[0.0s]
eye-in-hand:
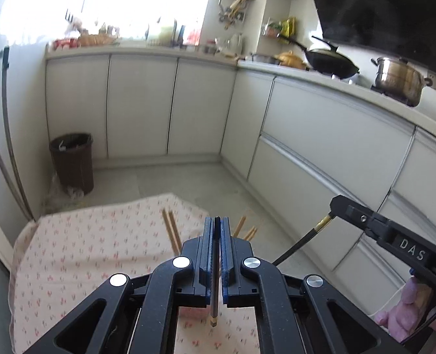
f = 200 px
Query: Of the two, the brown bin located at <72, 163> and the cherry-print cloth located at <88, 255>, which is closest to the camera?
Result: the cherry-print cloth
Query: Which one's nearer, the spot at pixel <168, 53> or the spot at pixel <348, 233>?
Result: the spot at pixel <348, 233>
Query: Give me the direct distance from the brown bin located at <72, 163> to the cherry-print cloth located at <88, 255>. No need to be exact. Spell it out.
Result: six hundred eleven millimetres
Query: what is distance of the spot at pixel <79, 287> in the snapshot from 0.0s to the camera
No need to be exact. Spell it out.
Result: three hundred twenty-one millimetres
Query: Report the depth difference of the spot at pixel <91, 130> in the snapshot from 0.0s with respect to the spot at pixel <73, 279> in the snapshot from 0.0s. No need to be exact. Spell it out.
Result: six hundred seventy-three millimetres
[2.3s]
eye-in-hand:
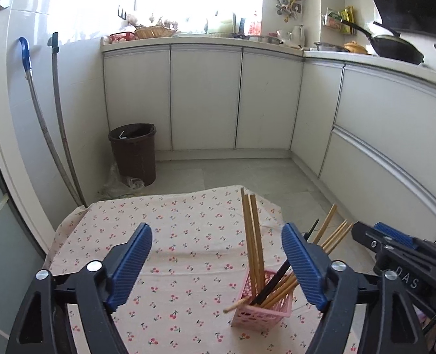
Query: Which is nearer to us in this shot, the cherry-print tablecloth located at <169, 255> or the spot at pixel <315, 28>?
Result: the cherry-print tablecloth located at <169, 255>
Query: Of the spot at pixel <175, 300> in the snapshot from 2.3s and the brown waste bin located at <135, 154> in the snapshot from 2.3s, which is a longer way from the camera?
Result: the brown waste bin located at <135, 154> in the snapshot from 2.3s
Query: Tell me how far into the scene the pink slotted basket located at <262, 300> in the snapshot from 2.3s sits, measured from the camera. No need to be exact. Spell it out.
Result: two hundred sixty millimetres
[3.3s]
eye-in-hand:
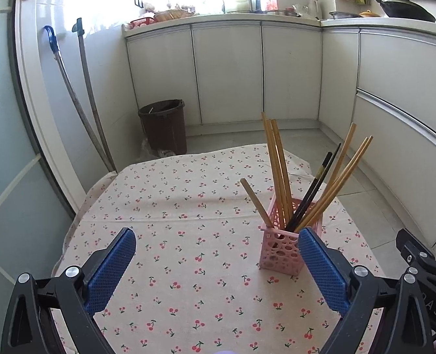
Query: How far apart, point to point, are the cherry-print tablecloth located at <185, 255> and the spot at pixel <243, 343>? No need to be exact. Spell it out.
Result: one hundred eighty millimetres
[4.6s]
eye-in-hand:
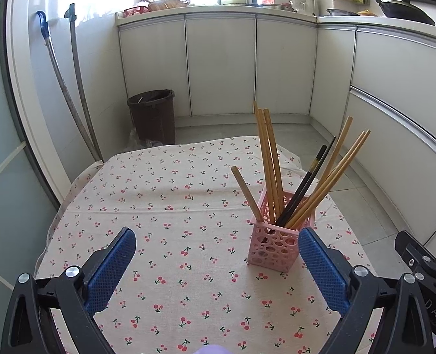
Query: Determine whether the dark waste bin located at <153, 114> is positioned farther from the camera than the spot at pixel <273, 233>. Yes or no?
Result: yes
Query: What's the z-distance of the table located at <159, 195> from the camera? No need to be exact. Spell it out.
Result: four hundred ten millimetres
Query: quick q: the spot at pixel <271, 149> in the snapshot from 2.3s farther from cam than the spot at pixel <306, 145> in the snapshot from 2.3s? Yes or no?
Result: yes
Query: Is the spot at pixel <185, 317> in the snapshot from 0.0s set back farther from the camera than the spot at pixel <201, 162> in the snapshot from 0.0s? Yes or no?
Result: no
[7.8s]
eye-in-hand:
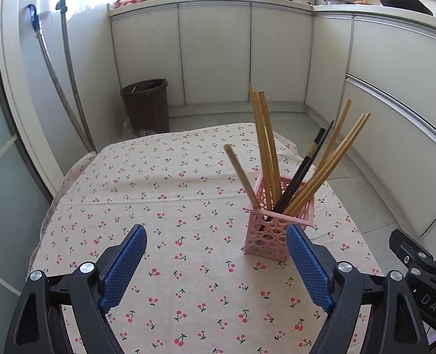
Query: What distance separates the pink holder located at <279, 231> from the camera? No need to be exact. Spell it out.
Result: two hundred twenty-nine millimetres
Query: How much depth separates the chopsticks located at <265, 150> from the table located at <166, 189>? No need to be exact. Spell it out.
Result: one hundred thirty-seven millimetres
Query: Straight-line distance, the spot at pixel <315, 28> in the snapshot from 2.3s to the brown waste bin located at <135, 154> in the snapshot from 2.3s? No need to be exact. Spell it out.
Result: one thousand six hundred nine millimetres
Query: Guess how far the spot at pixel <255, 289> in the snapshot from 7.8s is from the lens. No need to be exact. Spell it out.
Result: two hundred thirty-eight millimetres
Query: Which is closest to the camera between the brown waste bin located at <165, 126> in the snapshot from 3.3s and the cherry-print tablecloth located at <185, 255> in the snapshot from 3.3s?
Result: the cherry-print tablecloth
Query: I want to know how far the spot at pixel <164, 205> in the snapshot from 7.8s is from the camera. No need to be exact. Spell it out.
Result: three hundred sixty millimetres
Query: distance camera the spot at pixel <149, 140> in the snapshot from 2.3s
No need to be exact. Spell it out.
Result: nine hundred thirty-nine millimetres
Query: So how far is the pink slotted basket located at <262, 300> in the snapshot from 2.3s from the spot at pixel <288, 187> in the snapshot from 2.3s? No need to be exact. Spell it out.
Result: nine hundred twenty millimetres
